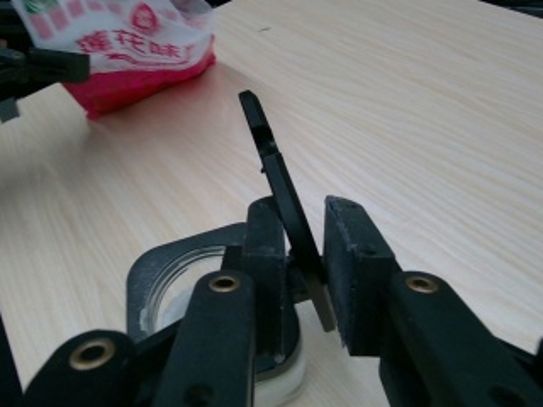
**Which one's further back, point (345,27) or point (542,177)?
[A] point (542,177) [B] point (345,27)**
B

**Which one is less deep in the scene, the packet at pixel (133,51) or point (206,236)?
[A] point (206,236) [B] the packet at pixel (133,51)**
A

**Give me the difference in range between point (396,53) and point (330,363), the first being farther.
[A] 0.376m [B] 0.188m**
B

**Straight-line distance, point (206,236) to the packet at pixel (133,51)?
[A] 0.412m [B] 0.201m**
B

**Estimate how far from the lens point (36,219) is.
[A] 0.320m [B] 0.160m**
A

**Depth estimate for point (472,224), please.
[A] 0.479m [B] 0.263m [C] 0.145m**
B

